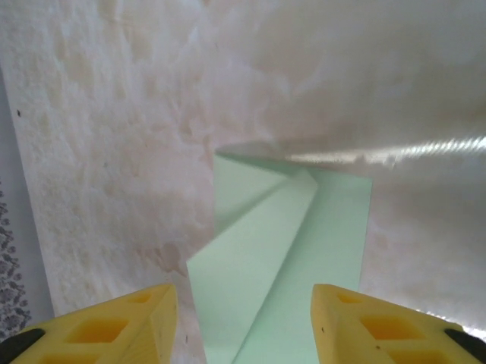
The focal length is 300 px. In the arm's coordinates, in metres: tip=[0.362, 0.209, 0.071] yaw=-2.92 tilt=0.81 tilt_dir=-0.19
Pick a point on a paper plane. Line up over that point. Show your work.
Paper plane: pixel (288, 258)
Going straight down, the gripper lands at: (334, 247)
Gap right in the image ≈ -0.025 m
Gap up in the image ≈ -0.012 m
Image right, in the arm's axes = (cos(yaw), sin(yaw)) = (cos(-2.92), sin(-2.92)) = (-0.976, -0.220)
Image up, in the arm's axes = (-sin(yaw), cos(yaw)) = (0.220, -0.976)
Move = gap right × image right + gap up × image up = -0.025 × (-0.976, -0.220) + (-0.012) × (0.220, -0.976) = (0.022, 0.017) m
Target = tip + move = (0.362, 0.209) + (0.022, 0.017) = (0.384, 0.226) m
Distance to move = √(0.022² + 0.017²) = 0.028 m
Lined up already (within 0.02 m)? 0.028 ≥ 0.02, so no
